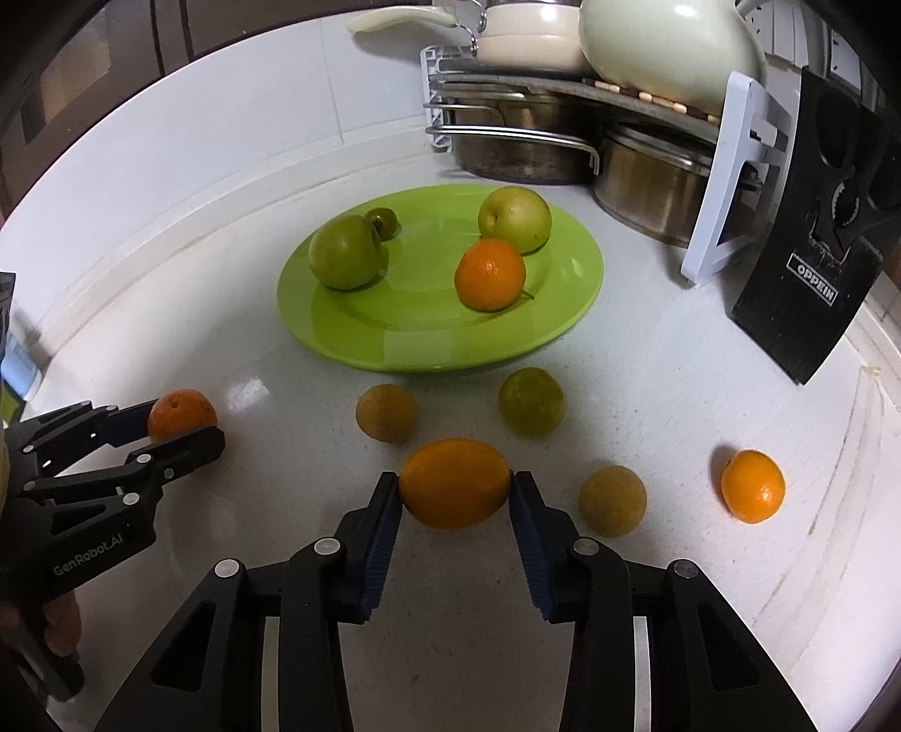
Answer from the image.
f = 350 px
[request] Reading this image like a line of English text, which would you reach first, the green fruit located at (345,248) or the green apple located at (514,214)?
[reply] The green fruit.
[request] If the green apple tows the green fruit located at (345,248) behind it, which way is the pair heading in the image, left or right?
[reply] Right.
[request] Which direction should the green apple be pushed, away from the camera or toward the camera, so it ends up the same distance from the lens as the orange located at (455,481)?
[reply] Toward the camera.
[request] Comparing closeness to the camera, which of these claims is accurate: the orange located at (455,481) is nearer or the green apple is nearer?
[reply] The orange is nearer.
